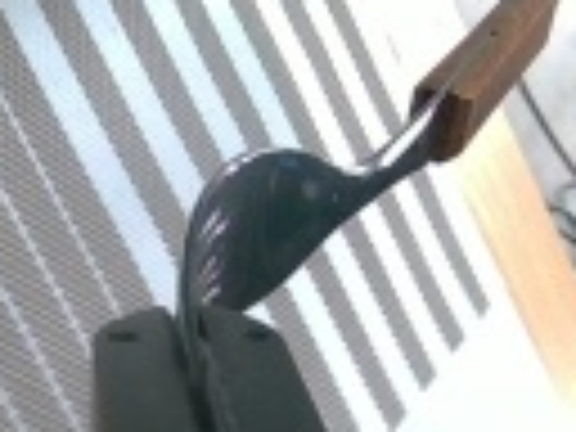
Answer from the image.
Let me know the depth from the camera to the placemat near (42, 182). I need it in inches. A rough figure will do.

I'd say 8 inches.

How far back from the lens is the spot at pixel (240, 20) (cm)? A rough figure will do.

27 centimeters, roughly.

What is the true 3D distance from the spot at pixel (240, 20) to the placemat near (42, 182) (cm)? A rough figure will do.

Around 9 centimeters.

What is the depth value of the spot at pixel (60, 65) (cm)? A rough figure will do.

Estimated at 21 centimeters.

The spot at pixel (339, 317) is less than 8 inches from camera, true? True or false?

False.

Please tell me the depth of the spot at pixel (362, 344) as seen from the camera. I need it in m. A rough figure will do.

Somewhere near 0.29 meters.

